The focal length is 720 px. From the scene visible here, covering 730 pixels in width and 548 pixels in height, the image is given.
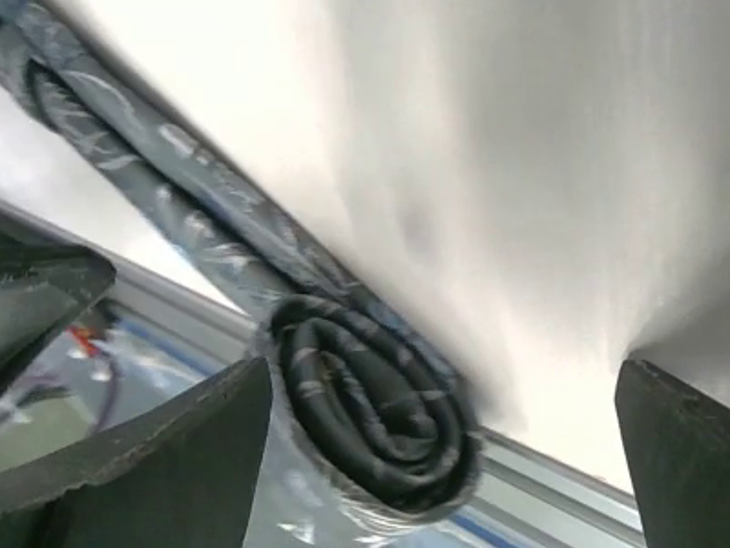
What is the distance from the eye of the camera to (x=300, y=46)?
173 millimetres

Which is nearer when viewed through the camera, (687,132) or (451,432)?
(687,132)

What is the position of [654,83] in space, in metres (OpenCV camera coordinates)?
(0.048, -0.031, 0.118)

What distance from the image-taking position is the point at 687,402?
0.121m

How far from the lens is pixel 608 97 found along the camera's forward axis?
125 mm

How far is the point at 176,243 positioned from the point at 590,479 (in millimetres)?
149

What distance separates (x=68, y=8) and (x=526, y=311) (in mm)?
171

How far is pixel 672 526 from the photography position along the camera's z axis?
0.391 feet

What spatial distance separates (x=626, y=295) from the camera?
149mm

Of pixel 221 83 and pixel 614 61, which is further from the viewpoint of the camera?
pixel 221 83

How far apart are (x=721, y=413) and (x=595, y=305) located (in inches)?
1.85

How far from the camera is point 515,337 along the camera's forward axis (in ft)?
0.594

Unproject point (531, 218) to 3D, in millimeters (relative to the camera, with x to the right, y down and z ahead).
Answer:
(36, -11, 155)

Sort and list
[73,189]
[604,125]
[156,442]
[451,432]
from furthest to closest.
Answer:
[73,189] > [451,432] > [604,125] > [156,442]

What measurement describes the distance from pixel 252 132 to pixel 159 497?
12.5cm

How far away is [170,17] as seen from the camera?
20.3 cm

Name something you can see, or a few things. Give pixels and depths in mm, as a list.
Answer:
- small coil (384, 421): 203 mm

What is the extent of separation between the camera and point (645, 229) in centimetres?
13.6
